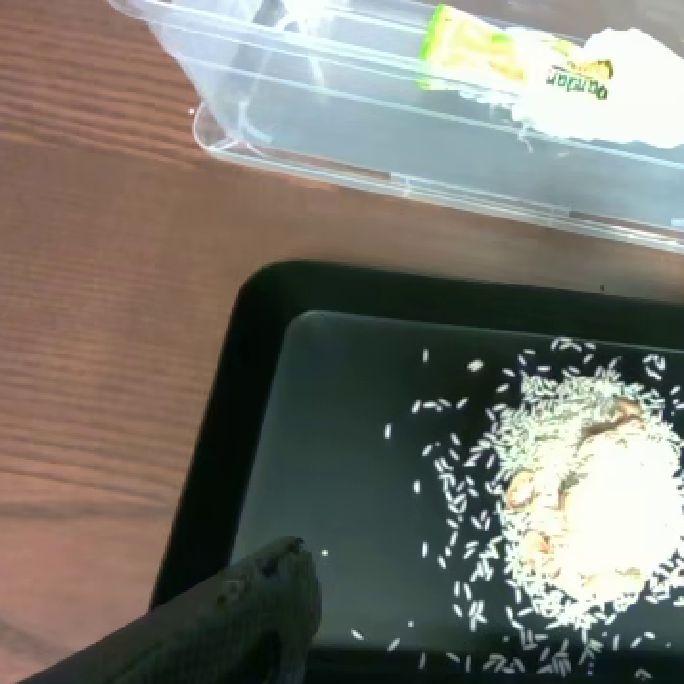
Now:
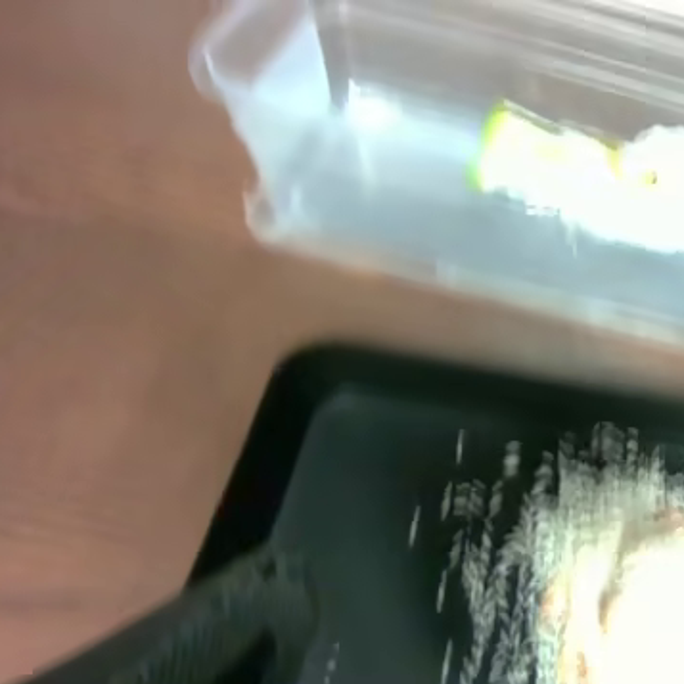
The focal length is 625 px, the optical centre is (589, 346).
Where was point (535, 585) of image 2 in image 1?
[502, 477]
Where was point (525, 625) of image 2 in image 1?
[494, 511]
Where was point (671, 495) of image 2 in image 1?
[627, 390]
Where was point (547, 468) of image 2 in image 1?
[509, 370]
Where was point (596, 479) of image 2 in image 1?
[557, 380]
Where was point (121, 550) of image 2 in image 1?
[125, 466]
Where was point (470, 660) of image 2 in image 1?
[446, 542]
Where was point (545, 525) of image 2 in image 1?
[508, 422]
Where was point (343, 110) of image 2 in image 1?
[279, 19]
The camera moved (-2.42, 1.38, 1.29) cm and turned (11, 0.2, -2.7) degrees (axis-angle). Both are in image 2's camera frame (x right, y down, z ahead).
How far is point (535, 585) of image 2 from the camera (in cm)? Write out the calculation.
Same point in image 1: (502, 477)
Lens distortion: small
Corrected for the turn = (502, 477) rotated by (-11, -0.2, 2.7) degrees = (485, 605)
Disparity in x = 485 − 535 = -50 px
Pixels from centre = 485 − 589 = -104 px
Depth = (focal length × move right − pixels from centre × move ahead) ÷ disparity = (625 × (-2.42) − (-104) × 1.29) ÷ (-50) = (-1512.5 − (-134.16)) ÷ (-50) = -1378.34 ÷ (-50) = 27.6 cm
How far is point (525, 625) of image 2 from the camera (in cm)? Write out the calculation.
Same point in image 1: (494, 511)
Lens distortion: small
Corrected for the turn = (494, 511) rotated by (-11, -0.2, 2.7) degrees = (474, 643)
Disparity in x = 474 − 525 = -51 px
Pixels from centre = 474 − 589 = -115 px
Depth = (focal length × move right − pixels from centre × move ahead) ÷ disparity = (625 × (-2.42) − (-115) × 1.29) ÷ (-51) = (-1512.5 − (-148.35)) ÷ (-51) = -1364.15 ÷ (-51) = 26.7 cm
